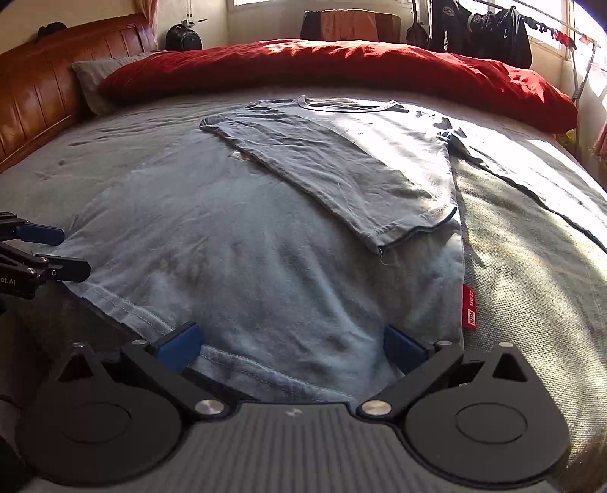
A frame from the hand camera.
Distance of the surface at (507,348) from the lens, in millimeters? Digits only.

72

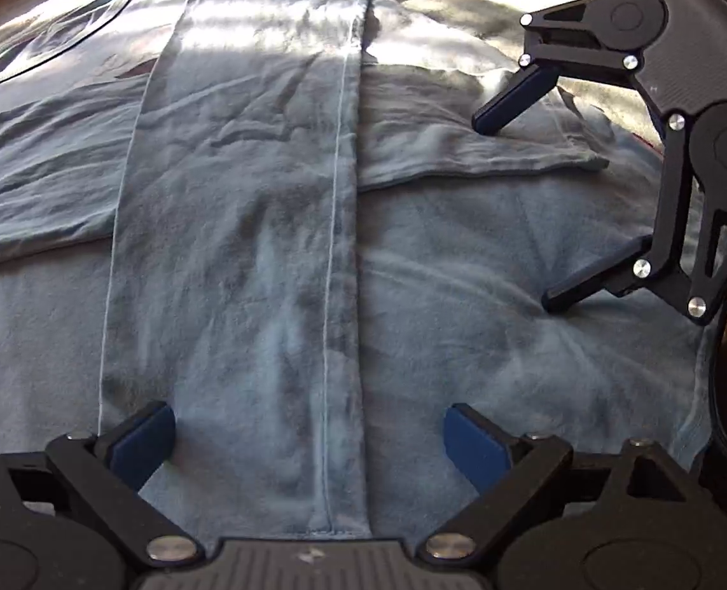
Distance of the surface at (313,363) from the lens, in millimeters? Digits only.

157

